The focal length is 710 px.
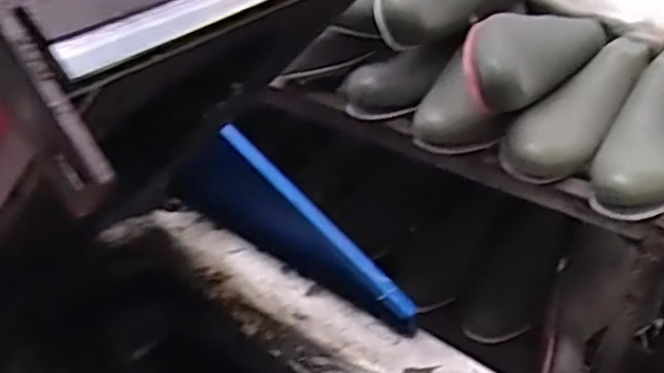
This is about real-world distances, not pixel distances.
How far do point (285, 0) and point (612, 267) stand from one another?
628 mm

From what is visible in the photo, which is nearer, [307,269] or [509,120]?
[509,120]

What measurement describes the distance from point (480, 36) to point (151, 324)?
1.497ft

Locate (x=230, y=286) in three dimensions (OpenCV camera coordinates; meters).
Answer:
(-0.115, 0.114, 0.819)

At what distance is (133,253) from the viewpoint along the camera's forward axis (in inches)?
33.90

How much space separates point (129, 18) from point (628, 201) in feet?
1.537

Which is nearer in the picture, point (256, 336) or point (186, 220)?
point (256, 336)

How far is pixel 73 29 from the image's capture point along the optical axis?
12.36 inches

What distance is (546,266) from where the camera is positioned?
899 mm

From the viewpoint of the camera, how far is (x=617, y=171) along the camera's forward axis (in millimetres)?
634

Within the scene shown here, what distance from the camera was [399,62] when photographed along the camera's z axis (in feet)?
2.458

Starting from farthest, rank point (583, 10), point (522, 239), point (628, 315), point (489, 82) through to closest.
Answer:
1. point (522, 239)
2. point (583, 10)
3. point (628, 315)
4. point (489, 82)

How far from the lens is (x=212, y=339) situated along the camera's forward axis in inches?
29.86

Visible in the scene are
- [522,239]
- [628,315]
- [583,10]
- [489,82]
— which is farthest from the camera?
[522,239]

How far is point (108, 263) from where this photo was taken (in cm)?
85.0

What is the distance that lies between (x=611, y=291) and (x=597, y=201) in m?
0.268

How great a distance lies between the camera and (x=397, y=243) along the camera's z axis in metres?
0.962

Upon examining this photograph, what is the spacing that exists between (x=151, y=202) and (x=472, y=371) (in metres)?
0.459

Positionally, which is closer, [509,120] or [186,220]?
[509,120]

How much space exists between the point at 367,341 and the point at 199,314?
0.185m

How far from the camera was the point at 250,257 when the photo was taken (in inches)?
33.97

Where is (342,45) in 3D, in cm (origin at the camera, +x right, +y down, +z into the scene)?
(1.1, -15.0, 74.8)

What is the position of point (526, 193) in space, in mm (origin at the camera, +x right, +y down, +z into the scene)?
(192, 7, 687)
